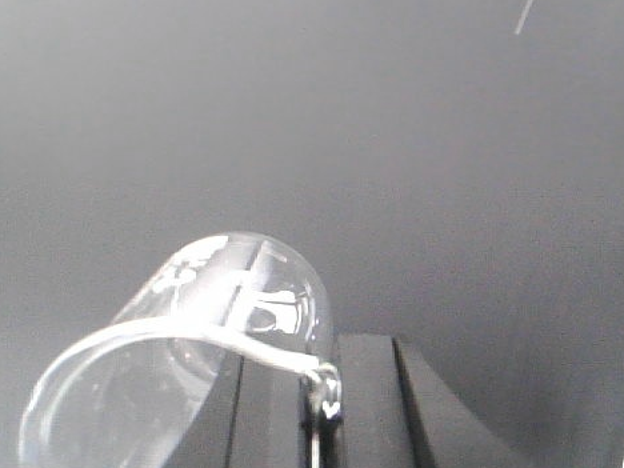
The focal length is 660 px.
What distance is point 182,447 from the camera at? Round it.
8 cm

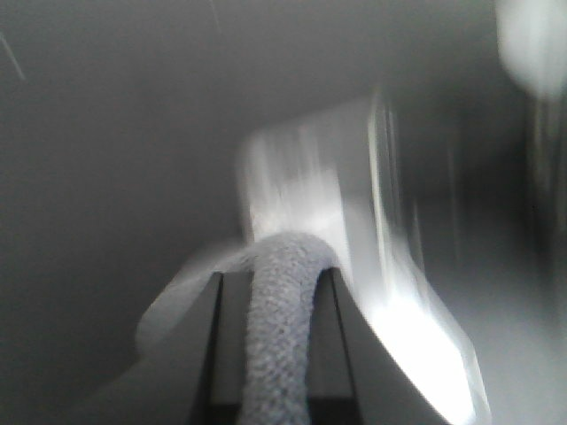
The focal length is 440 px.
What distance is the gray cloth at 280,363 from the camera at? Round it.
8 cm

